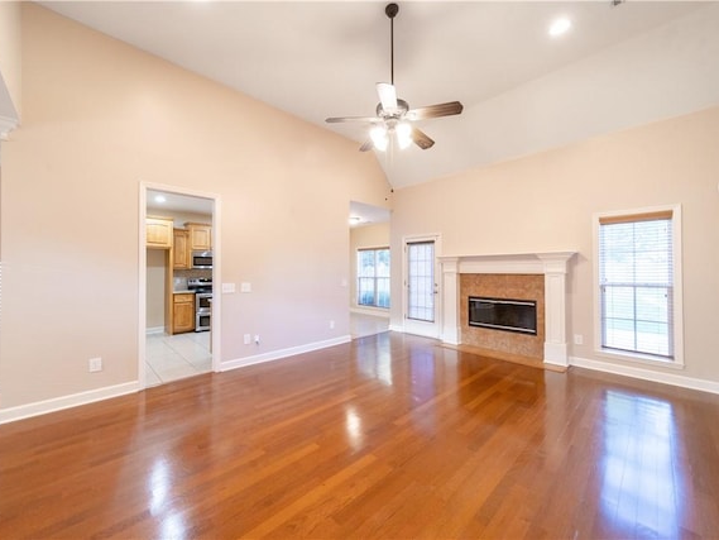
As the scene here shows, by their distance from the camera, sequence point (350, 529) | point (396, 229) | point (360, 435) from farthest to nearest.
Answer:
point (396, 229) → point (360, 435) → point (350, 529)

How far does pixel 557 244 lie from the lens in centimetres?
453

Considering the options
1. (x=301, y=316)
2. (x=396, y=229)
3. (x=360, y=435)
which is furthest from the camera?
(x=396, y=229)

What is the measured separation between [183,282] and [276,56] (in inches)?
209

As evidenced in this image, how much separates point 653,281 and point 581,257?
0.77m

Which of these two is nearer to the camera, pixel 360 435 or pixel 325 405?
pixel 360 435

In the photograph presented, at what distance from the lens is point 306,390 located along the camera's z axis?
3333 mm

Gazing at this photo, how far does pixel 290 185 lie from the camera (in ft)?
15.3

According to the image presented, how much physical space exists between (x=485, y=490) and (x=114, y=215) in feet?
13.5

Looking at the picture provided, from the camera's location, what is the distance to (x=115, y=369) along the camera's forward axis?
121 inches

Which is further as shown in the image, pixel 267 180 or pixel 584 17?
pixel 267 180

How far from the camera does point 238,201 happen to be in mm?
4060

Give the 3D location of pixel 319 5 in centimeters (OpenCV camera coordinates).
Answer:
(-38, -243, 272)

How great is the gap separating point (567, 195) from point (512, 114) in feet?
4.63

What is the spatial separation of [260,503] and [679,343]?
4720 mm

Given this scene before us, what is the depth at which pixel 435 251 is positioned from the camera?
19.7ft

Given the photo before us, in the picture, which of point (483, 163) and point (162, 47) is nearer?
point (162, 47)

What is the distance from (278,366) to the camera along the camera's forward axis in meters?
4.14

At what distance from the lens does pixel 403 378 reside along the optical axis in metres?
3.74

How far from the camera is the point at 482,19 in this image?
292cm

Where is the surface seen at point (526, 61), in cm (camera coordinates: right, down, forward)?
(191, -241, 355)

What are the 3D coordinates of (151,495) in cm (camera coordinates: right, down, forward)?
(-127, 137, 174)

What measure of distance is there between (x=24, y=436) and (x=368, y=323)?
6128 mm
